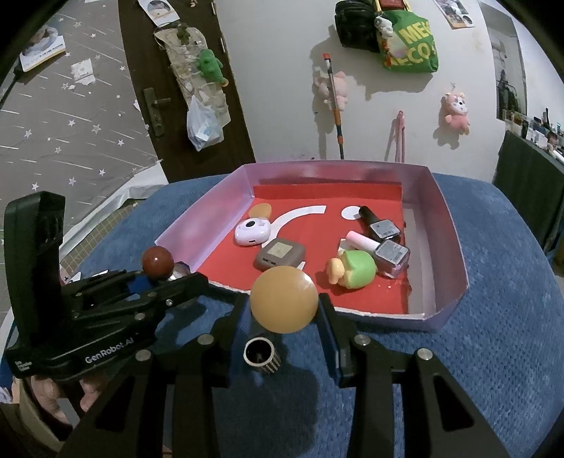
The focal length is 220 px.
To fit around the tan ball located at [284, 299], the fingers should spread 4 cm.
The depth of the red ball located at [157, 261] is 14 cm.
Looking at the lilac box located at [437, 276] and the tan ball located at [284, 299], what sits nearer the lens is the tan ball.
